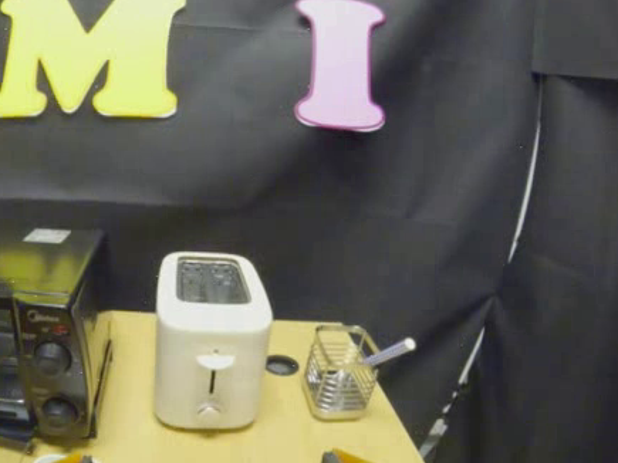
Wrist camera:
Q1. How far is the spot at (203, 31) from where the picture was taken in meters? Tell me briefly.
A1. 0.721 m or so.

Q2. How far is the spot at (257, 30) from where the picture was taken in meters? Tell me briefly.
A2. 0.740 m or so.

Q3. How far is the spot at (67, 215) from where the picture was taken in meters? Tell me briefly.
A3. 0.715 m or so.

